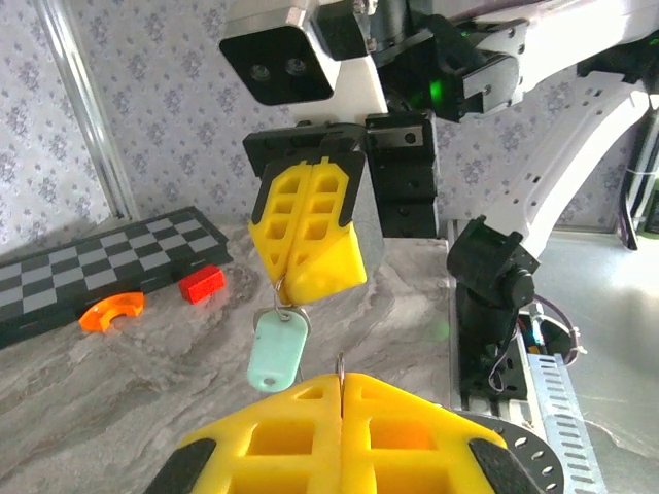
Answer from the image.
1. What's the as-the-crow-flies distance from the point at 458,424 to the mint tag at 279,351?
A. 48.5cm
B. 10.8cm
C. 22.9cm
B
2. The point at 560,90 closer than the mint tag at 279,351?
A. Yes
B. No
B
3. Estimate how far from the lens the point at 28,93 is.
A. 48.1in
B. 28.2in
B
